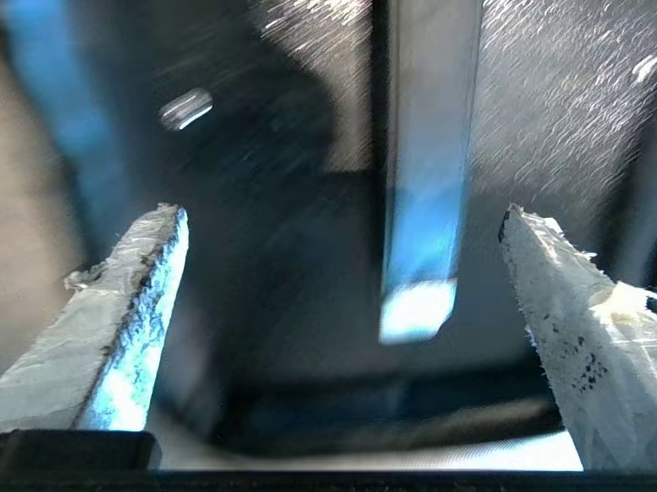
Seen from the camera, the point at (315, 120) lies at a depth of 278 mm.
Looking through the camera, the point at (172, 402) is about 390 mm away.
The point at (336, 337) has a depth from the camera of 368 mm.
